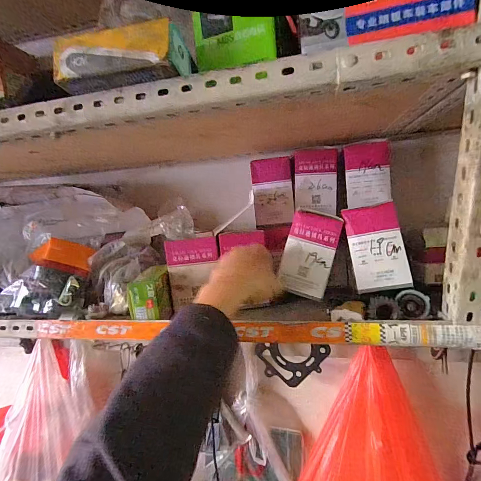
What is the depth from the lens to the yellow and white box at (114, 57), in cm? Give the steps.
Edge pixels: (53, 68), (186, 45)
Actual span parallel to the image plane: about 13.8 cm
Span in the image = sqrt((186 - 53)^2 + (68 - 45)^2) = 135 px
Focal length: about 300 px
Depth = focal length * actual span / span in the image = 300 * 13.8 / 135 = 30.7 cm
